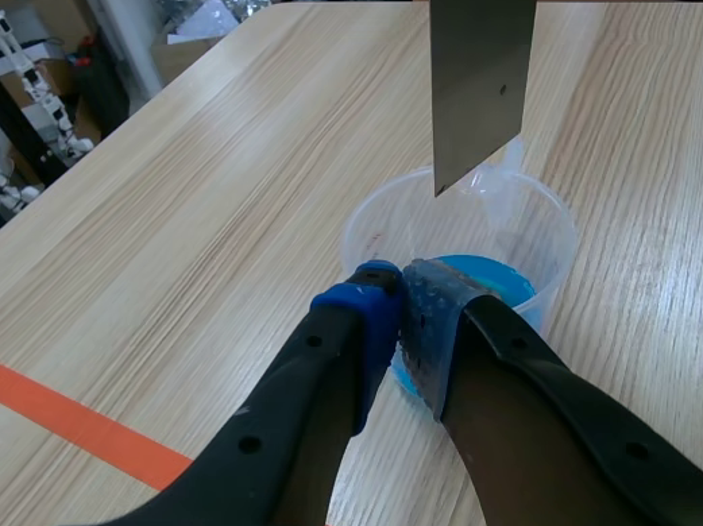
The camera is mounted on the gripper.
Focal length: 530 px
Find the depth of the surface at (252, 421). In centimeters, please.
7.3
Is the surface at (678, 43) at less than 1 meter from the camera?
yes
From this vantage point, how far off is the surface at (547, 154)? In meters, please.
0.379
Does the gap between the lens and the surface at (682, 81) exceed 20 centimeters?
yes
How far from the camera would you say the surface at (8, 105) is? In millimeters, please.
1643
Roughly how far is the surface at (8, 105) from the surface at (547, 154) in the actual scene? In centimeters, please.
178.6
